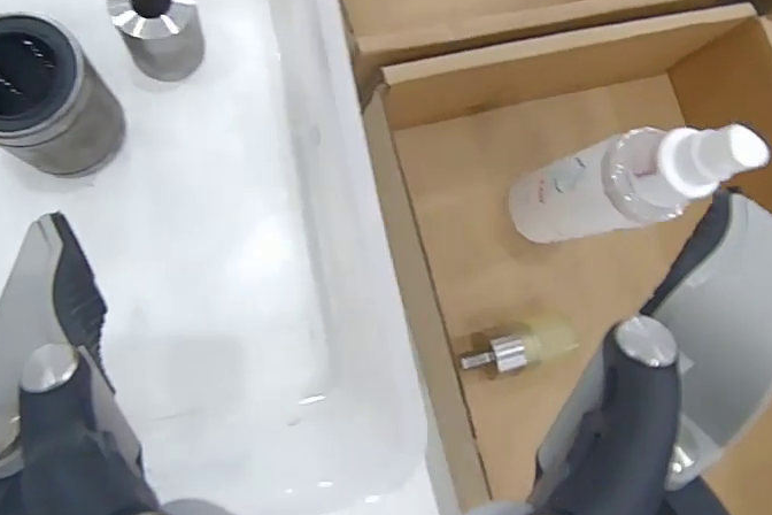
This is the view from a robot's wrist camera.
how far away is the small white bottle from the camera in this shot about 208 mm
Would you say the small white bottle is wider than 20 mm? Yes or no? yes
